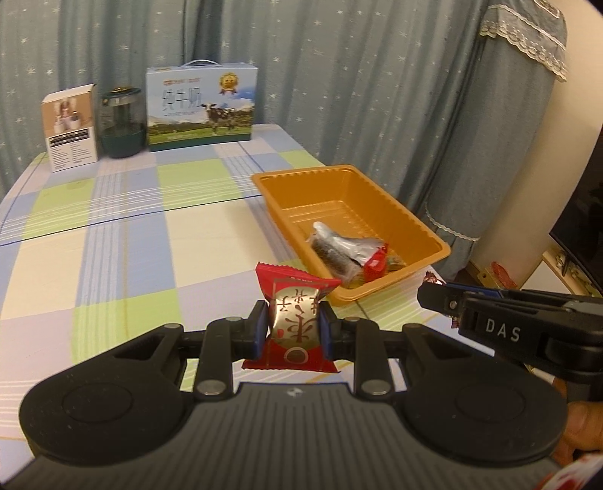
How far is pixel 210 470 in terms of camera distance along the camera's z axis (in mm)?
35

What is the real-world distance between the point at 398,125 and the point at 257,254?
1.018 metres

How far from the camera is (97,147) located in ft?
1.767

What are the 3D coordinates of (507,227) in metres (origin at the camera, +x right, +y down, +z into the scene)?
(1.189, -0.058, 1.233)

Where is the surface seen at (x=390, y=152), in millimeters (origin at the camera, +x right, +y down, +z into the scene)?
(442, -394, 1196)

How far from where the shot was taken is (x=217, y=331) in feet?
0.299

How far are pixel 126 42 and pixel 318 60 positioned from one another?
0.635 metres

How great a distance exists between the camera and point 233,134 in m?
0.684

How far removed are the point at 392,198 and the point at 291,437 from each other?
45.6 centimetres

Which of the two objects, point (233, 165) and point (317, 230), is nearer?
point (317, 230)

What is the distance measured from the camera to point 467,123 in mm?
1023

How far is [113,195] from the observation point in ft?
1.490

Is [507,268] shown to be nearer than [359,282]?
No

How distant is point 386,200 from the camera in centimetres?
46.0

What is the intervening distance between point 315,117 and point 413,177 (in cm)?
72.0

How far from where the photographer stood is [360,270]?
34.8 cm

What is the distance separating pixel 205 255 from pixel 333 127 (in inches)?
35.29

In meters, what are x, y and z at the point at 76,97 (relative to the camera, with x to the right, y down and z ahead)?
(-0.485, -0.313, 0.425)

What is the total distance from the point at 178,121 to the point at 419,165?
121.3 centimetres

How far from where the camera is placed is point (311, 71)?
2.765 feet

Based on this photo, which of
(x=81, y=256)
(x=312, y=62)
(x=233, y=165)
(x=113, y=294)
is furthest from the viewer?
(x=312, y=62)

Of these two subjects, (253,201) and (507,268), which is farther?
(507,268)

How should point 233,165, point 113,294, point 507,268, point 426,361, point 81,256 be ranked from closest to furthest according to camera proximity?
point 426,361 → point 113,294 → point 81,256 → point 233,165 → point 507,268
